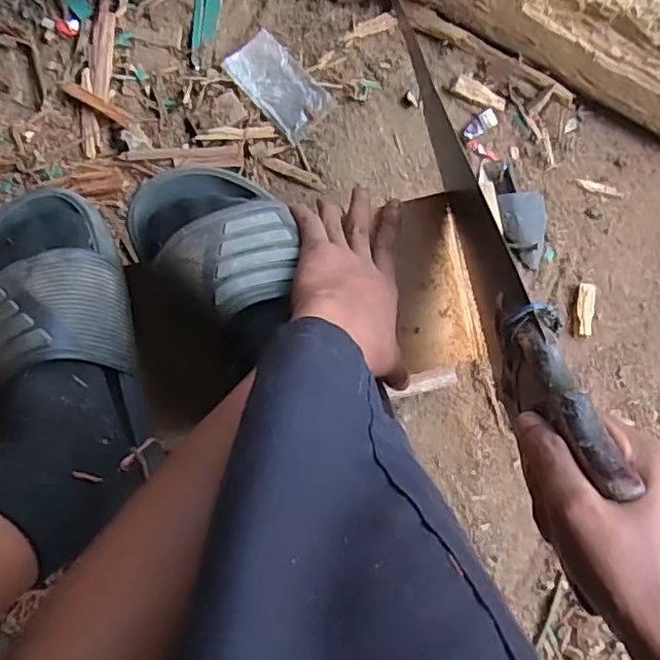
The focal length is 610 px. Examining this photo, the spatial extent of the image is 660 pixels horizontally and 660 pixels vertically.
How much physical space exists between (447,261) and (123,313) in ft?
0.78

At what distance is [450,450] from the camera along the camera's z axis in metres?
0.53

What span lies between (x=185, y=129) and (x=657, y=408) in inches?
19.46

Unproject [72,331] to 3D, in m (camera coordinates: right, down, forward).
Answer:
(-0.160, 0.001, 0.377)

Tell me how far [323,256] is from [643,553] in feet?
0.76

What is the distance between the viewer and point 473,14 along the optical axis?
552 mm

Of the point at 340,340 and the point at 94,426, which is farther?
the point at 94,426

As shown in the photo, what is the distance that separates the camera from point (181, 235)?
397 millimetres

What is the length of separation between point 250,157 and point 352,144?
0.10 metres

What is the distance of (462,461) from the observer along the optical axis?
20.89 inches

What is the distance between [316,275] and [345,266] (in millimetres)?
29

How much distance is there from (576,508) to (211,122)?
0.45 m

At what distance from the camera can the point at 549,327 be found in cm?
33.6

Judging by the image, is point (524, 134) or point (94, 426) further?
point (524, 134)

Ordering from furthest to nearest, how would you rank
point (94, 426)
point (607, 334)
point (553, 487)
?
point (607, 334), point (94, 426), point (553, 487)

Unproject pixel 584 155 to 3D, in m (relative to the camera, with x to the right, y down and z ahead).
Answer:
(0.236, -0.162, 0.562)

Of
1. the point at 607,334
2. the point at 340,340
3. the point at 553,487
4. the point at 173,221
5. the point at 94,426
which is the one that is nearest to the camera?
the point at 340,340

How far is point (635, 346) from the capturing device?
54.2 cm

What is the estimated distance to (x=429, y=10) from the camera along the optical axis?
0.56 m

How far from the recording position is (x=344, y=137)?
0.57 metres

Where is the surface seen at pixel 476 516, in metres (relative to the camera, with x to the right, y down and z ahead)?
(0.127, 0.162, 0.525)

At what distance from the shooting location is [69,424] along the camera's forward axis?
0.35 metres
